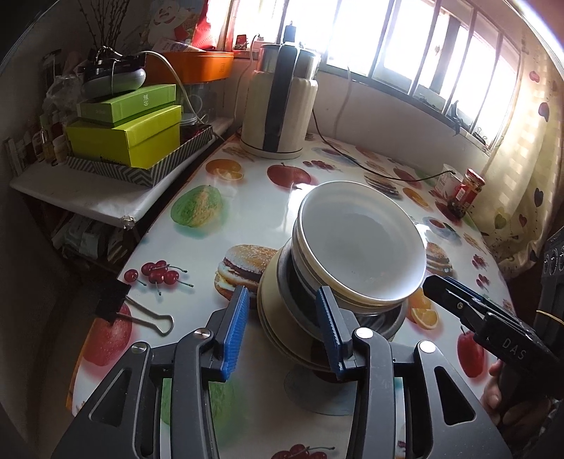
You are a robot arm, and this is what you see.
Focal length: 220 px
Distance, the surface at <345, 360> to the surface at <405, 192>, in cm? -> About 50.5cm.
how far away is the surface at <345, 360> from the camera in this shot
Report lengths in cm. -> The camera is 6.7cm from the surface at <345, 360>.
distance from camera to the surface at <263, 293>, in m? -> Its depth is about 0.189m.
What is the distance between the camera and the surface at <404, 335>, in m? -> It's roughly 0.209m from the lens.
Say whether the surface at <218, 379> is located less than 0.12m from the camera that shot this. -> yes
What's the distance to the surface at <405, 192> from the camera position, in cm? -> 45.8cm.
